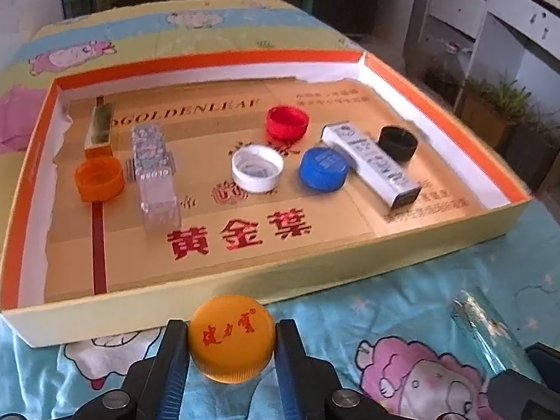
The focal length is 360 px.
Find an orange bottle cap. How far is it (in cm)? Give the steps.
Location: (232, 340)
Endpoints: (232, 294), (232, 384)
Span in pixels = 384 - 294 = 90 px
Actual span ~ 3.1 cm
Depth = focal length * actual span / span in pixels = 360 * 3.1 / 90 = 12.4 cm
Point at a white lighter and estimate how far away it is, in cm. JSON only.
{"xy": [375, 166], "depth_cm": 21.5}
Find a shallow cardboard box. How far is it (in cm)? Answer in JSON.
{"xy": [136, 313], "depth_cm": 13.8}
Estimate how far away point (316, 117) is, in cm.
27.4
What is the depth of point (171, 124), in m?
0.26
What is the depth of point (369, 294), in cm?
16.5
